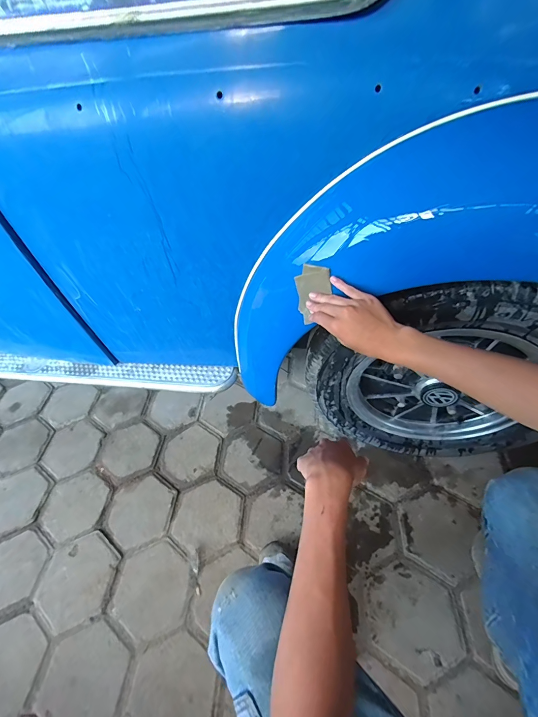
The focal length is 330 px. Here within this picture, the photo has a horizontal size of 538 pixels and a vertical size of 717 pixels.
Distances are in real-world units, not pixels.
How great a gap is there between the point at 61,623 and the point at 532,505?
1.004m

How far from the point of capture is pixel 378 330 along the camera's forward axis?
46.1 centimetres

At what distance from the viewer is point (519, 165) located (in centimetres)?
56.5

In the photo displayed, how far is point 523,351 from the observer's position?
0.605 metres

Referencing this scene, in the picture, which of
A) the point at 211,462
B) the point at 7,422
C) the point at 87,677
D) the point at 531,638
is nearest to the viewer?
the point at 531,638

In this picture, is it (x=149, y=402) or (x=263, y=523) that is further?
(x=149, y=402)

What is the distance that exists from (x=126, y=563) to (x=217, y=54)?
1064mm

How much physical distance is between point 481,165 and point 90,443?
4.131 feet

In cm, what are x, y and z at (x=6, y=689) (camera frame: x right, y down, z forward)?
(-56.6, 71.3, 70.3)

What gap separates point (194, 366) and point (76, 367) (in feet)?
1.257

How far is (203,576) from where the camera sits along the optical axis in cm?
81.3

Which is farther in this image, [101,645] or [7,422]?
[7,422]

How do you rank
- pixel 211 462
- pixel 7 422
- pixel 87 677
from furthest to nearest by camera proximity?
pixel 7 422 → pixel 211 462 → pixel 87 677

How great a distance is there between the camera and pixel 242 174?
0.506 m

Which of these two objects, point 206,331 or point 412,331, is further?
point 206,331

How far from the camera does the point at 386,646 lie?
688 mm

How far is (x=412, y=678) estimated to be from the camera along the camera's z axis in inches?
25.70

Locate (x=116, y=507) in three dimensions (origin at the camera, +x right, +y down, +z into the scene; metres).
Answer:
(-0.441, 0.430, 0.944)

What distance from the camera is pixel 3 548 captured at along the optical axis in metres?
0.895

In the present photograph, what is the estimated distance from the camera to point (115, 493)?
3.183 ft

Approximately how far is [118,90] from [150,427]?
2.980 ft

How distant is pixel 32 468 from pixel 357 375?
105.1 centimetres

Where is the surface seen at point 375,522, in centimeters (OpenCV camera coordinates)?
(27.4, 42.1, 83.5)
